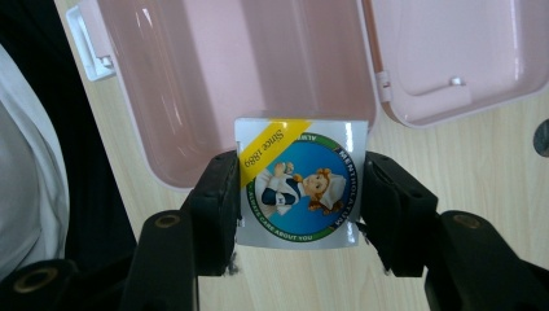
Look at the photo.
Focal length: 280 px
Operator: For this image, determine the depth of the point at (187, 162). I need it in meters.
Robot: About 0.250 m.
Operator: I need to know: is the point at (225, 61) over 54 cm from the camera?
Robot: no
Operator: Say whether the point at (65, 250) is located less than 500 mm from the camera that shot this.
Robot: yes
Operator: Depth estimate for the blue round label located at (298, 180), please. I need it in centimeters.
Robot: 9.3 cm or so.
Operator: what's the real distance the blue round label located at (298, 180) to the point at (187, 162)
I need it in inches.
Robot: That's roughly 7.0 in.
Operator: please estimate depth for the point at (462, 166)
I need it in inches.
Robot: The depth is 13.2 in.
